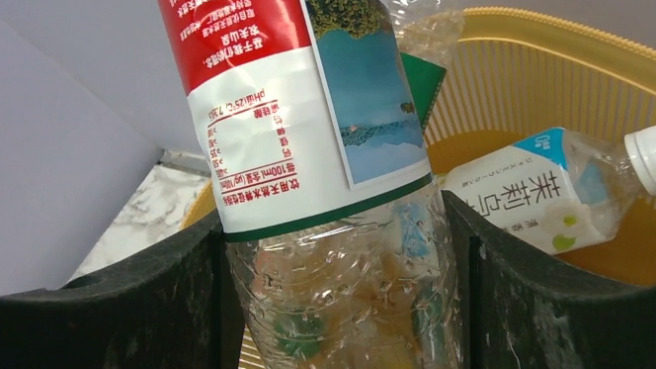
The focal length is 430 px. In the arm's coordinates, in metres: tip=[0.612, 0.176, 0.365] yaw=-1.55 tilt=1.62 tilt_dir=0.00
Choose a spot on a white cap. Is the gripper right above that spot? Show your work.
White cap: pixel (655, 153)
Spot straight below the gripper: (347, 197)
Error right in the picture ≈ 0.118 m
Error up in the picture ≈ 0.032 m
Picture right, in the arm's axes = (cos(yaw), sin(yaw)) = (cos(-1.55), sin(-1.55)) = (0.021, -1.000)
Picture up, in the arm's axes = (-sin(yaw), cos(yaw)) = (1.000, 0.021)
Move = error right * picture right + error up * picture up = 0.118 * (0.021, -1.000) + 0.032 * (1.000, 0.021) = (0.034, -0.117) m
Target = tip + move = (0.612, 0.176) + (0.034, -0.117) = (0.646, 0.059) m
Length of the move = sqrt(0.034^2 + (-0.117)^2) = 0.122 m
Lined up (within 0.02 m)? 0.122 >= 0.02, so no
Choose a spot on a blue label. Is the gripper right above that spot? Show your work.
Blue label: pixel (545, 143)
Spot straight below the gripper: (347, 197)
Error right in the picture ≈ 0.078 m
Error up in the picture ≈ 0.051 m
Picture right, in the arm's axes = (cos(yaw), sin(yaw)) = (cos(-1.55), sin(-1.55)) = (0.021, -1.000)
Picture up, in the arm's axes = (-sin(yaw), cos(yaw)) = (1.000, 0.021)
Move = error right * picture right + error up * picture up = 0.078 * (0.021, -1.000) + 0.051 * (1.000, 0.021) = (0.053, -0.077) m
Target = tip + move = (0.612, 0.176) + (0.053, -0.077) = (0.665, 0.099) m
Length of the move = sqrt(0.053^2 + (-0.077)^2) = 0.093 m
Lined up (within 0.02 m)? 0.093 >= 0.02, so no
